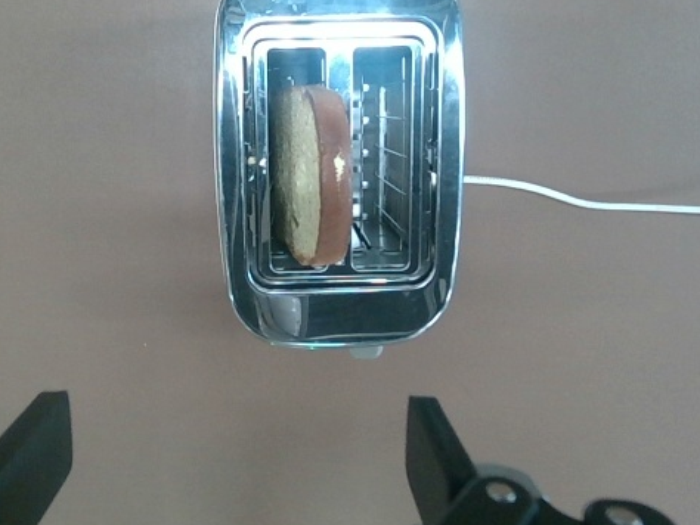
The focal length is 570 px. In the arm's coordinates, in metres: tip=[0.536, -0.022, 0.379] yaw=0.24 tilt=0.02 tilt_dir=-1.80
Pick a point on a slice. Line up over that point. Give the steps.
Slice: at (309, 177)
Spot straight below the gripper: (266, 252)
Gap right in the picture ≈ 0.027 m
Gap up in the picture ≈ 0.051 m
Picture right, in the arm's axes = (cos(yaw), sin(yaw)) = (cos(0.24), sin(0.24)) = (0.971, 0.238)
Picture up, in the arm's axes = (-sin(yaw), cos(yaw)) = (-0.238, 0.971)
Move = gap right · picture right + gap up · picture up = 0.027 · (0.971, 0.238) + 0.051 · (-0.238, 0.971) = (0.014, 0.056) m
New position = tip + move = (0.536, -0.022) + (0.014, 0.056) = (0.550, 0.034) m
Distance to move = √(0.014² + 0.056²) = 0.058 m
Already lined up (within 0.02 m)? 0.058 ≥ 0.02, so no
